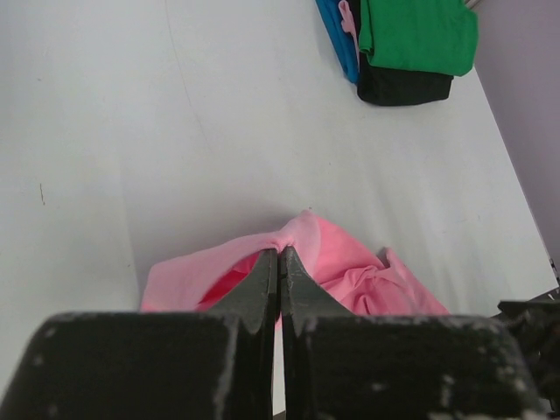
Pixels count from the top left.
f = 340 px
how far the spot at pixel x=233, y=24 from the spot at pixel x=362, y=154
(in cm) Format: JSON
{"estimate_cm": 29.8}
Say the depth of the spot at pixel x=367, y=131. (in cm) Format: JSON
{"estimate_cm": 59.8}
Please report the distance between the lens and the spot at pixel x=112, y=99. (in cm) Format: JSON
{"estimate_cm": 43.8}
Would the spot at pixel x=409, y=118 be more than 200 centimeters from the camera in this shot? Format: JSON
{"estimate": false}
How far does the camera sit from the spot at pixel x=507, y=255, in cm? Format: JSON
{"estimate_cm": 65.9}
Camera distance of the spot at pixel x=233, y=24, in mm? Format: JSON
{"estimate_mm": 544}
